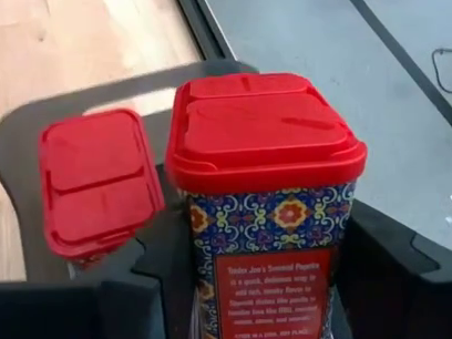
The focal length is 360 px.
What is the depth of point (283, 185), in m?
0.08
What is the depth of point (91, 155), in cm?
15.5
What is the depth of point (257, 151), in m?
0.08
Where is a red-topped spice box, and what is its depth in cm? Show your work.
Position in the image: (265, 194)
Edge pixels: (188, 208), (350, 208)
Apparent span = 350 - 188 = 162 px
Physical span: about 3.7 cm
Distance from the camera = focal length * physical span / apparent span = 360 * 3.7 / 162 = 8.2 cm
